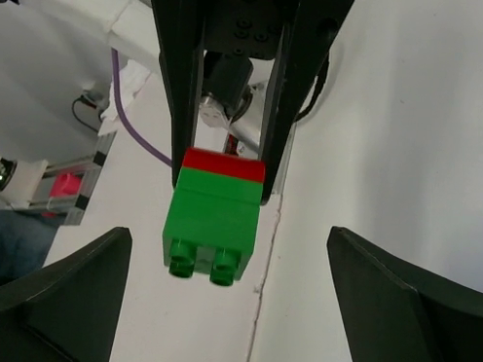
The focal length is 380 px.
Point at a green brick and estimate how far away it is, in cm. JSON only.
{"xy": [193, 179], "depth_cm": 14.2}
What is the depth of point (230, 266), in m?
0.130
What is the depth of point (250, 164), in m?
0.151
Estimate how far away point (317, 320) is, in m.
0.394
